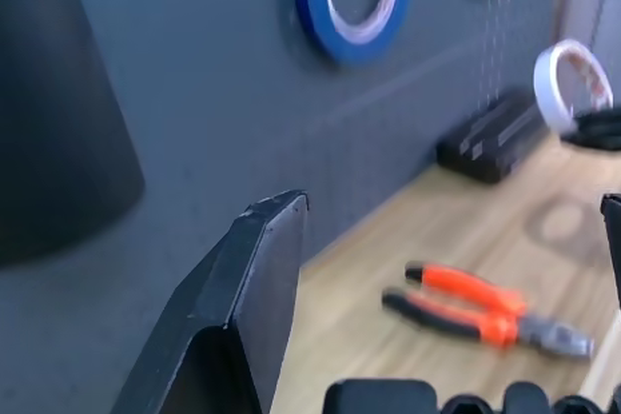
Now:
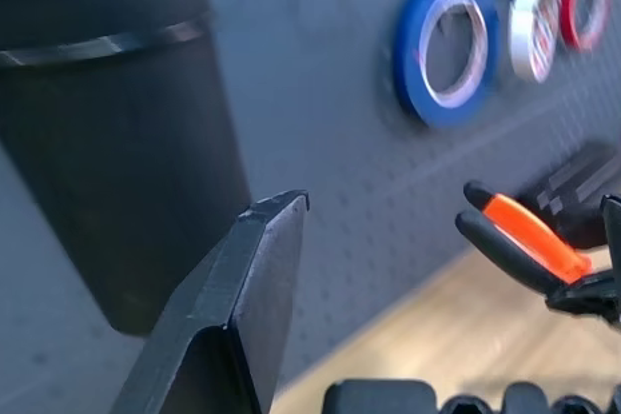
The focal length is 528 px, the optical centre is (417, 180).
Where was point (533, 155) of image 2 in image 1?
[452, 101]
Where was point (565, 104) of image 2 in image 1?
[483, 49]
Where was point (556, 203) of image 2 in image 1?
[477, 149]
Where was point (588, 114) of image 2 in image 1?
[506, 61]
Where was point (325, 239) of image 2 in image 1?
[230, 183]
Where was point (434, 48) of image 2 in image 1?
out of view
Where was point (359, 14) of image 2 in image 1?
out of view
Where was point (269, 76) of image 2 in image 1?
out of view
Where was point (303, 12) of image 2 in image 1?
out of view
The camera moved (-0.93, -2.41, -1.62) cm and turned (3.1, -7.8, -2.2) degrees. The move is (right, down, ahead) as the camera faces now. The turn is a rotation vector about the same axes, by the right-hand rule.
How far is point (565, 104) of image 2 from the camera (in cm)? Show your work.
Same point in image 1: (483, 49)
Lens distortion: small
With the camera's turn undone = (483, 49) rotated by (-3.1, 7.8, 2.2) degrees = (561, 80)
Parallax in y = 80 − 104 = -24 px
Pixels from centre = 80 − 180 = -100 px
Depth = (focal length × move down − pixels from centre × move ahead) ÷ parallax = (528 × (-2.41) − (-100) × (-1.62)) ÷ (-24) = (-1272.48 − 162) ÷ (-24) = -1434.48 ÷ (-24) = 59.8 cm
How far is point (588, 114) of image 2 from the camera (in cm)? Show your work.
Same point in image 1: (506, 61)
Lens distortion: small
With the camera's turn undone = (506, 61) rotated by (-3.1, 7.8, 2.2) degrees = (585, 92)
Parallax in y = 92 − 114 = -22 px
Pixels from centre = 92 − 180 = -88 px
Depth = (focal length × move down − pixels from centre × move ahead) ÷ parallax = (528 × (-2.41) − (-88) × (-1.62)) ÷ (-22) = (-1272.48 − 142.56) ÷ (-22) = -1415.04 ÷ (-22) = 64.3 cm
